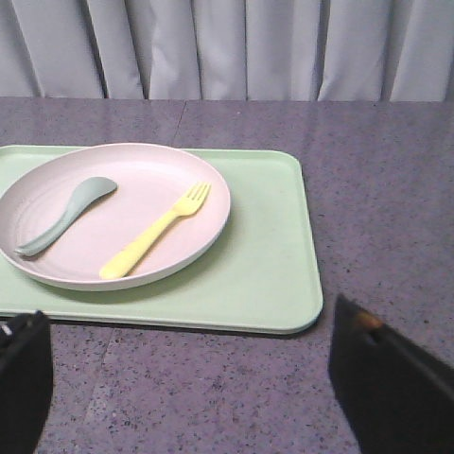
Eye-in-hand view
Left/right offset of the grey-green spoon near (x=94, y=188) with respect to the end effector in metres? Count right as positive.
-0.094
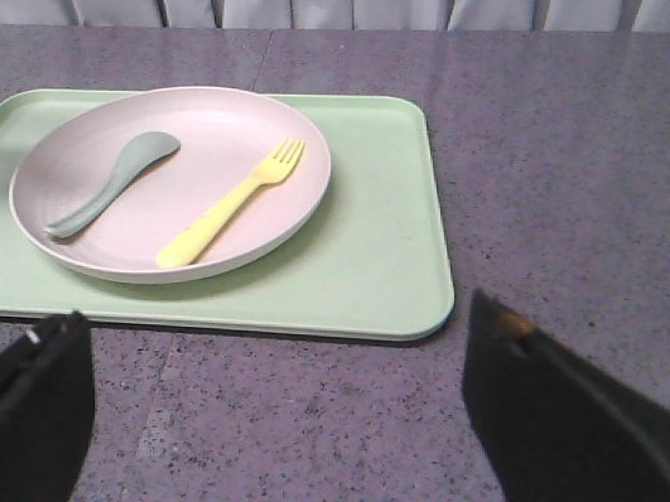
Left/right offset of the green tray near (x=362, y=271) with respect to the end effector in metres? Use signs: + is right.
+0.058
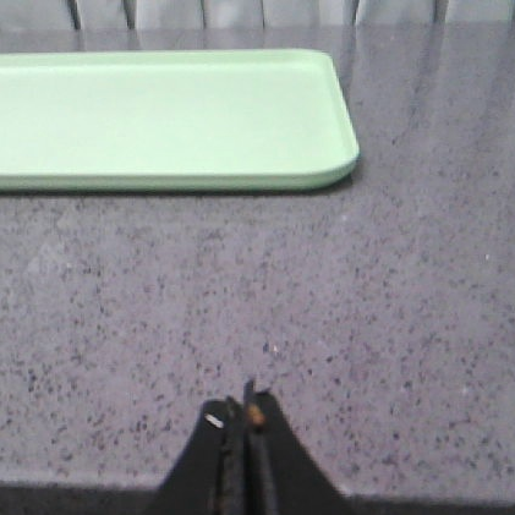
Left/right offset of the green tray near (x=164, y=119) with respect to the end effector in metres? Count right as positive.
-0.052
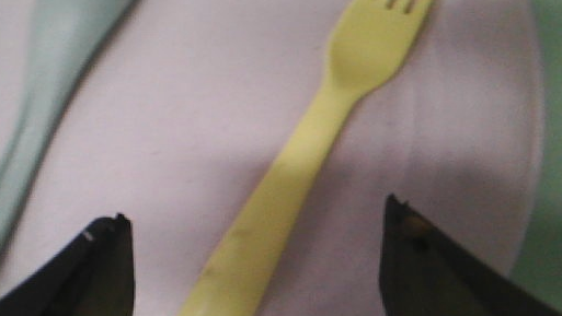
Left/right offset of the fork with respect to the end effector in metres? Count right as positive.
+0.039
